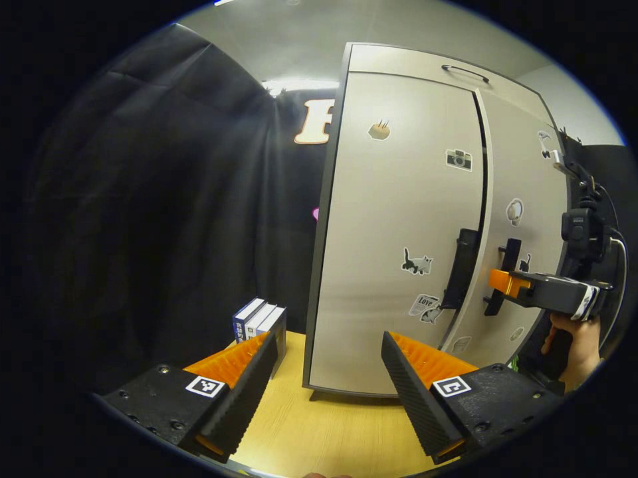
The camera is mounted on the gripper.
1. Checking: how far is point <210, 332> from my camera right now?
roughly 71.6 cm
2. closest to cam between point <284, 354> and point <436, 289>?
point <436, 289>
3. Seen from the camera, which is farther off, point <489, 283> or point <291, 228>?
point <291, 228>
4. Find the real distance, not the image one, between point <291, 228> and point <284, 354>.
roughly 58.1 cm
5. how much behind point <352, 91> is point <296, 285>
roughly 63.7 cm
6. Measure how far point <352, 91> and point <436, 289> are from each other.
roughly 42.1 cm
